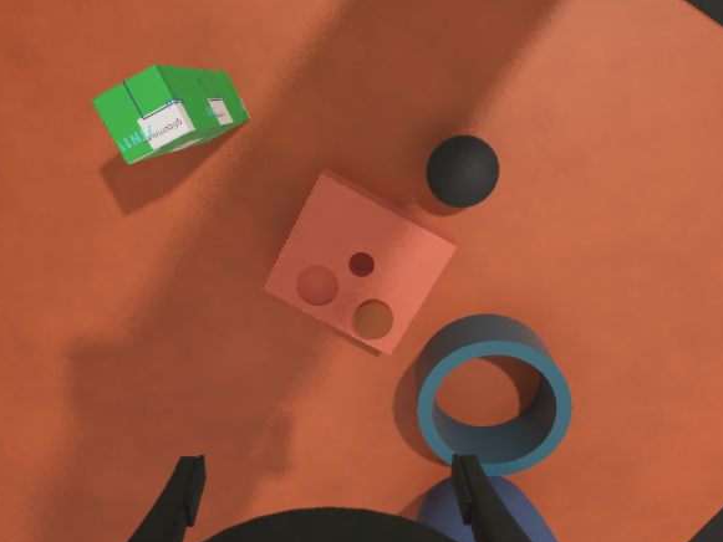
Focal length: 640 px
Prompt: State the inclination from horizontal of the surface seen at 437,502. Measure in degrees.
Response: 79 degrees

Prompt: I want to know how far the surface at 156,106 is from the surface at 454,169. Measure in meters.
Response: 0.167 m

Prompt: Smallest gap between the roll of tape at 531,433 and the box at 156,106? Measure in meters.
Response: 0.186 m

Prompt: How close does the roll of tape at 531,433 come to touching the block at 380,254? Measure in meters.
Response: 0.022 m

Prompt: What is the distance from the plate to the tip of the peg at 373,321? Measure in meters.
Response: 0.008 m

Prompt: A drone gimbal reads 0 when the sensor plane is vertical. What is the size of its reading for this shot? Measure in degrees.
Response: 74 degrees

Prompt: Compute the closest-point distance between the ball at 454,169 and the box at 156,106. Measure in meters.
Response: 0.113 m

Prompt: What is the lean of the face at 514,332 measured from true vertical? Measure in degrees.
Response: 0 degrees

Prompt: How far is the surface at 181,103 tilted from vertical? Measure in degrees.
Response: 1 degree

